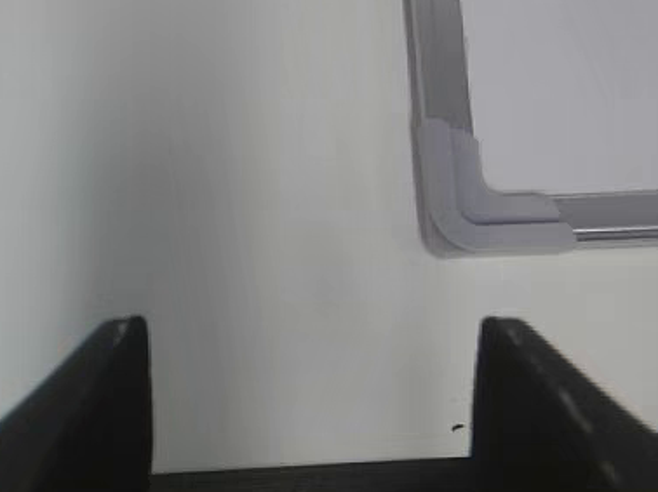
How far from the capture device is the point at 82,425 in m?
0.09

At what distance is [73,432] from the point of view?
90 mm

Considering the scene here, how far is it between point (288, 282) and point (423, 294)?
4.9cm

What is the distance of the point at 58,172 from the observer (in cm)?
31.7

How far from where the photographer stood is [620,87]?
1.040 ft

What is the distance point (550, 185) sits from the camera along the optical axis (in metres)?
0.31

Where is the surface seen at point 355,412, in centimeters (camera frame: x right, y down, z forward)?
(0.9, 5.8, 30.8)

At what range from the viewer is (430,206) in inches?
12.13

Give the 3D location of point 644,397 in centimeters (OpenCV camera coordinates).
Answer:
(10.8, 5.1, 30.9)

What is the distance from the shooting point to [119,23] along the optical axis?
323 mm

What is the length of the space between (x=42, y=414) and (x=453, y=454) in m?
0.23

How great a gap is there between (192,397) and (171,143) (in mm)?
93

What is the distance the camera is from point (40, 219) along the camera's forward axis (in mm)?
315

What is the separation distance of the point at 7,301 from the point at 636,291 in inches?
8.85

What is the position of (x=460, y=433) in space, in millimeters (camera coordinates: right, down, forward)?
(45, 64, 307)

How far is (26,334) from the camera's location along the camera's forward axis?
31.0cm

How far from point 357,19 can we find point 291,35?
0.03 meters

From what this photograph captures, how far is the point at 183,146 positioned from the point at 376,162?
7.3cm
